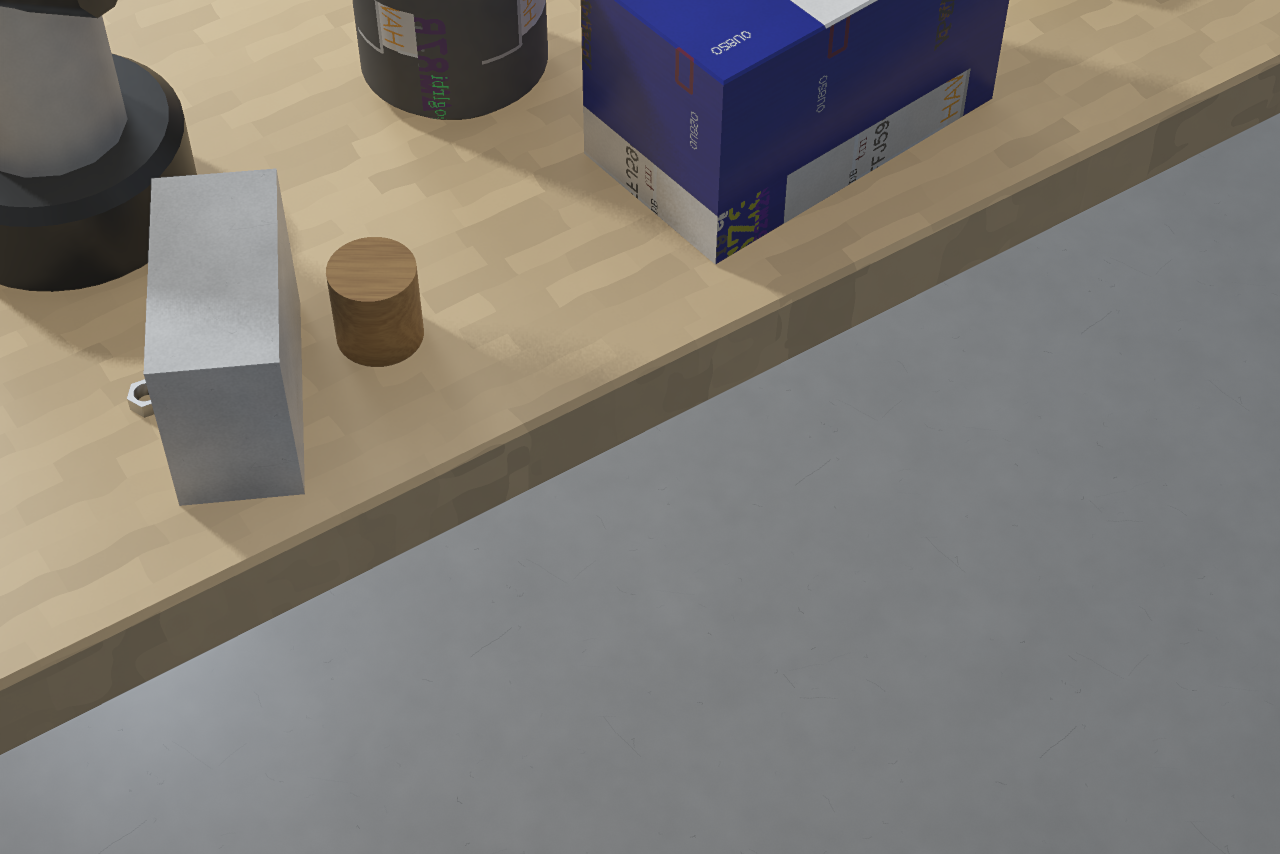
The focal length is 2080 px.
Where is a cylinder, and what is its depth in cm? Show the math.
Position in the image: (375, 301)
Edge pixels: (367, 237), (383, 366)
Size in pixels = √((383 − 367)² + (366 − 237)²) = 130 px
Physical size ≈ 3.8 cm
Depth = focal length × physical size / size in pixels = 2080 × 3.8 / 130 = 60.8 cm
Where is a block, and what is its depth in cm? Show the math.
Position in the image: (224, 337)
Edge pixels: (218, 173), (226, 501)
Size in pixels = √((226 − 218)² + (501 − 173)²) = 328 px
Physical size ≈ 9.1 cm
Depth = focal length × physical size / size in pixels = 2080 × 9.1 / 328 = 57.7 cm
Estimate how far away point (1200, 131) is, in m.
0.700
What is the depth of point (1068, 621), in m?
1.507
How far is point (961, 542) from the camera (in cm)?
155.3
